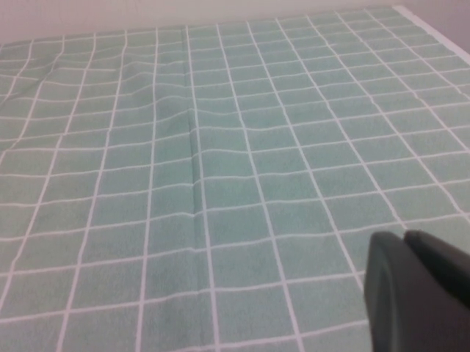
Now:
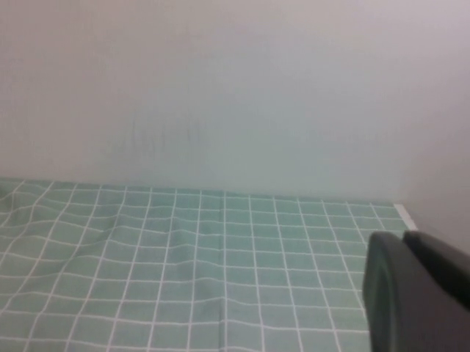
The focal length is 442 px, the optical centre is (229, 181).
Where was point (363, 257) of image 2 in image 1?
[364, 52]
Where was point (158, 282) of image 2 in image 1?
[110, 112]
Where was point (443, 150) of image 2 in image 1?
out of view
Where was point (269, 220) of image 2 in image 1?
[244, 41]
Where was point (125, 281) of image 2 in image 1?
[67, 116]
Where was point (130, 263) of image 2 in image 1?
[73, 101]
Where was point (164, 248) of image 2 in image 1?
[116, 83]
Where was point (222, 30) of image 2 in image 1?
out of view
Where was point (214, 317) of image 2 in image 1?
[183, 130]
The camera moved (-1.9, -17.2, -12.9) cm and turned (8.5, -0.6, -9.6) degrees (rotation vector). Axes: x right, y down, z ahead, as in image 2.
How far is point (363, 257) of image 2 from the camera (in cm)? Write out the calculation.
Match in image 1: (364, 52)
Lens distortion: small
With the camera's turn undone = (364, 52) rotated by (-8.5, 0.6, 9.6) degrees = (379, 144)
Disparity in y = 144 - 257 = -113 px
Pixels from centre = 144 - 181 = -37 px
Depth = (focal length · move down - pixels from centre · move ahead) / disparity = (442 · (-17.2) - (-37) · (-12.9)) / (-113) = (-7602.4 - 477.3) / (-113) = -8079.7 / (-113) = 71.5 cm
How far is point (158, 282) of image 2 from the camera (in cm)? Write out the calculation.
Match in image 1: (110, 112)
Lens distortion: small
With the camera's turn undone = (110, 112) rotated by (-8.5, 0.6, 9.6) degrees = (124, 160)
Disparity in y = 160 - 282 = -122 px
Pixels from centre = 160 - 181 = -21 px
Depth = (focal length · move down - pixels from centre · move ahead) / disparity = (442 · (-17.2) - (-21) · (-12.9)) / (-122) = (-7602.4 - 270.9) / (-122) = -7873.3 / (-122) = 64.5 cm
